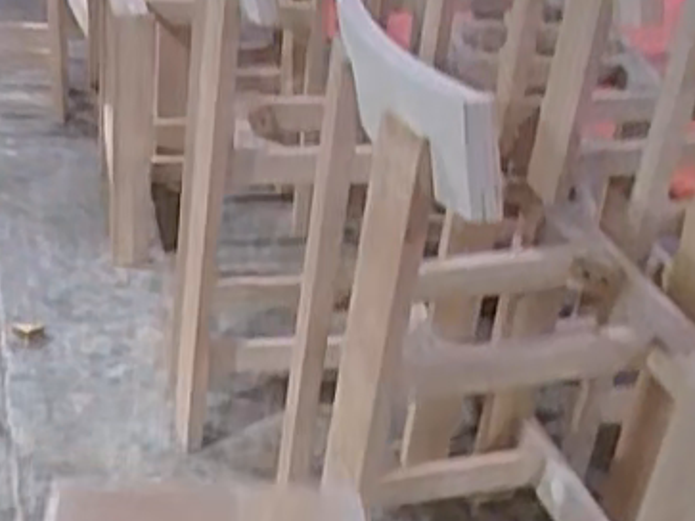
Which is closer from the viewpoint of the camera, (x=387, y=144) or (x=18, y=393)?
(x=387, y=144)

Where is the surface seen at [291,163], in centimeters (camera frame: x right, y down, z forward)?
(-8.9, -15.5, 176.0)

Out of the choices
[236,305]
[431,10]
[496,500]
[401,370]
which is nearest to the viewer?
[401,370]

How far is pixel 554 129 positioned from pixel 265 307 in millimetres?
641

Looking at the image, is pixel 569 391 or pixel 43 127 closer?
pixel 569 391

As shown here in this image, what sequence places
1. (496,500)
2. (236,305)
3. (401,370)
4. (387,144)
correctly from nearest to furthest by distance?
1. (387,144)
2. (401,370)
3. (496,500)
4. (236,305)

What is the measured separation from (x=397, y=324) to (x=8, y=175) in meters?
1.64

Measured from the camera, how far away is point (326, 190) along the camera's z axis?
5.743ft

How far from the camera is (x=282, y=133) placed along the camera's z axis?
191.0 cm

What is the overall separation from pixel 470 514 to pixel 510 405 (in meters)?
0.20

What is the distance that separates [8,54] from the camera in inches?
110.46

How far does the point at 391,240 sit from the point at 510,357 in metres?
0.21

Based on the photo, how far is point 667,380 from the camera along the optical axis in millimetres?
1325

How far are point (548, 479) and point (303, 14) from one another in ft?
3.57

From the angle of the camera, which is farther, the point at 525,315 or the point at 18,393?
the point at 18,393

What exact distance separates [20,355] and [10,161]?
0.78 metres

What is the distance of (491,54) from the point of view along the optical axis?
2362mm

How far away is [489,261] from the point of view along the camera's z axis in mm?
1518

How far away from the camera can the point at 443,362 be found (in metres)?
1.33

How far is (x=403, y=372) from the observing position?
4.360ft

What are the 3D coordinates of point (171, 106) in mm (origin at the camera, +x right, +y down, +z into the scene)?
(-400, -351, 2493)

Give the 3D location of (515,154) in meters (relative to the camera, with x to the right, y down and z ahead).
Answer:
(0.312, -0.199, 2.070)

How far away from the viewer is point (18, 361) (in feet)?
6.62
